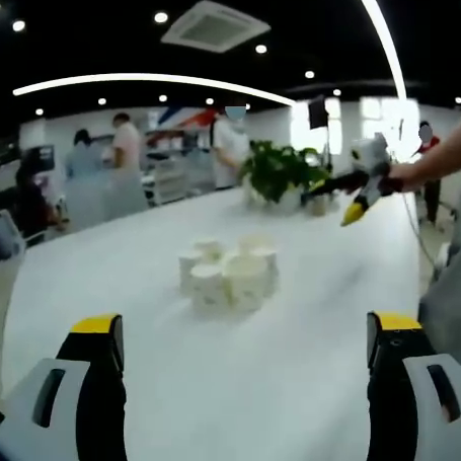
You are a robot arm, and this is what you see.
Measured against the plant, does the white paper cup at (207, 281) sit left or right in the frame? Answer: left
Is the 3 cm opening of the gripper wide enough for the white paper cup? Reply YES or NO. Answer: NO
Which direction in the image, down or up, should the white paper cup be moved toward the plant? Answer: up
